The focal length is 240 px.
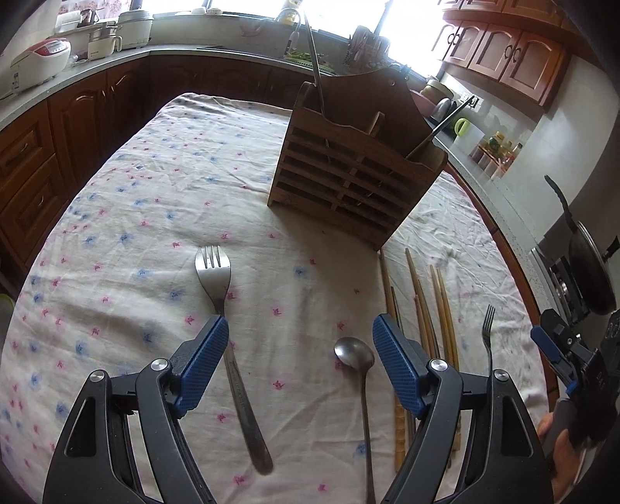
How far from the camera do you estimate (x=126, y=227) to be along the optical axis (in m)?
0.182

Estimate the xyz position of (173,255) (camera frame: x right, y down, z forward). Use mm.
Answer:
(-106, 1, 184)

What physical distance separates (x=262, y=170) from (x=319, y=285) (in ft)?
0.570

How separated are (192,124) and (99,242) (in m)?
0.272

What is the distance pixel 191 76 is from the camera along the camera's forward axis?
902mm

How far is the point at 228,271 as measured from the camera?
0.590 ft

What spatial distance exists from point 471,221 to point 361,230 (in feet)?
1.301

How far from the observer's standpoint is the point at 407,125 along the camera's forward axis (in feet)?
0.691

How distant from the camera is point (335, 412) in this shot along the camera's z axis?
0.146 metres

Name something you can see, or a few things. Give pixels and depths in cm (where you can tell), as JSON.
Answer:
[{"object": "pan", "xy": [585, 248]}, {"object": "wooden utensil holder", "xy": [349, 175], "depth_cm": 21.3}, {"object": "spoon", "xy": [357, 361], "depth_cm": 17.7}, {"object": "floral tablecloth", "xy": [136, 233], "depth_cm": 18.3}, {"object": "large fork", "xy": [229, 349]}, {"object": "rice cooker", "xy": [39, 58]}]

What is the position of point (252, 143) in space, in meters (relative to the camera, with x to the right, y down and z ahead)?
(-0.072, -0.172, 0.339)

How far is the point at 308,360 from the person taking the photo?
6.58 inches

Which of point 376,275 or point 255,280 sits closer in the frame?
point 255,280

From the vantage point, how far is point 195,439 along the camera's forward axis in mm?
107

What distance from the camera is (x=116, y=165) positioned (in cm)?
22.6

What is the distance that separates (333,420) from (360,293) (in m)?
0.121

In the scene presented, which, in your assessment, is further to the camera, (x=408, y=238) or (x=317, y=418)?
(x=408, y=238)
